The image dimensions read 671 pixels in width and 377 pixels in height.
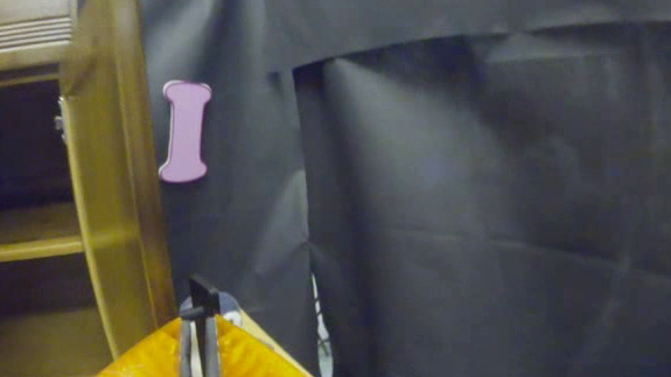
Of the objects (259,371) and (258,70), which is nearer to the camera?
(259,371)

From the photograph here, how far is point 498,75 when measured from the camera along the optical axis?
21.48 inches

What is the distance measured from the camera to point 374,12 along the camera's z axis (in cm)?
66.0

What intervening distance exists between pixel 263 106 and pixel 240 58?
175mm

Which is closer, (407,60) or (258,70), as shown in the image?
(407,60)

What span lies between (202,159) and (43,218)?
23.03 inches

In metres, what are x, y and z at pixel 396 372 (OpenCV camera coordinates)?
(0.180, 0.468, 0.770)

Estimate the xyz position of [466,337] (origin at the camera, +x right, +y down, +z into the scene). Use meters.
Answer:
(0.277, 0.310, 0.641)

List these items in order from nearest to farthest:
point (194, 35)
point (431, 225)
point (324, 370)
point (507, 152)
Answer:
point (507, 152) < point (431, 225) < point (194, 35) < point (324, 370)

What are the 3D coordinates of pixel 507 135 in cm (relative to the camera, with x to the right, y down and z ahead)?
(28.8, -8.8, 56.1)

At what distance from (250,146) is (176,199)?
0.904 ft

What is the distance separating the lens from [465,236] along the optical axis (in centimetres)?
63.5

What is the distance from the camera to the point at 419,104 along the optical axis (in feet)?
2.15

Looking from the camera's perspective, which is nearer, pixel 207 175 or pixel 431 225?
pixel 431 225

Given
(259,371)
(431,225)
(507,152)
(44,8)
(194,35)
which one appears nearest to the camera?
(259,371)

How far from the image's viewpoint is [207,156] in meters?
0.99

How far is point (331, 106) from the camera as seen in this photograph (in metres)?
0.83

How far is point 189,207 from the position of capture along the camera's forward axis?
0.99 metres

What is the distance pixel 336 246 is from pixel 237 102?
1.762 ft

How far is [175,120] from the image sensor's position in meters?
0.91

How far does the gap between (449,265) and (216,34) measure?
903mm

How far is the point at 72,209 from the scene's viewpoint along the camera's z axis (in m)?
0.48

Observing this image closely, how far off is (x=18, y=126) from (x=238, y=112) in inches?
24.72
